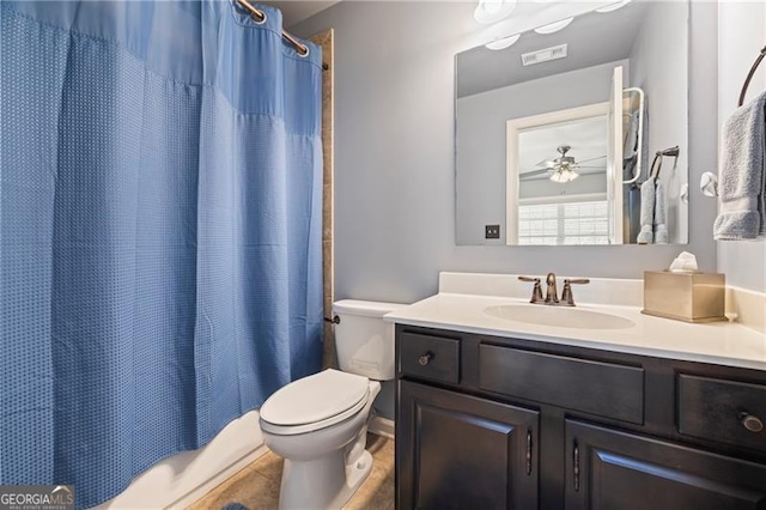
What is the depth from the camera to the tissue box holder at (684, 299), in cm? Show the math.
Edge pixels: (642, 295), (725, 297)
Actual span parallel to the image plane ~ 25.1 cm
Span in pixels = sqrt((725 - 642)**2 + (297 - 295)**2) = 83 px
Focal length ~ 320 px
Depth = focal length * actual span / span in pixels = 320 * 25.1 / 83 = 96.8 cm
